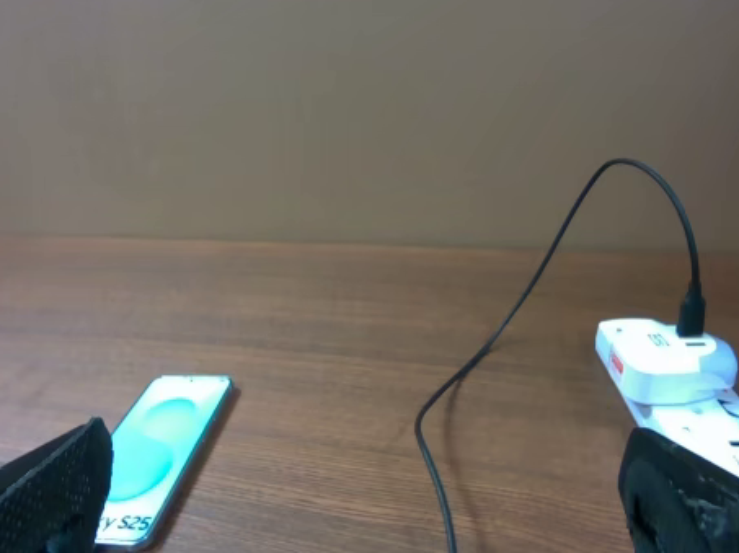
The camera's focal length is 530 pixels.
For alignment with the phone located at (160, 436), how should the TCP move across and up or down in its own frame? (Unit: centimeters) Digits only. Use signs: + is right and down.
(-14.5, 19.4)

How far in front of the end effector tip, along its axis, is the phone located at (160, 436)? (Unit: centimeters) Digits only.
20.9

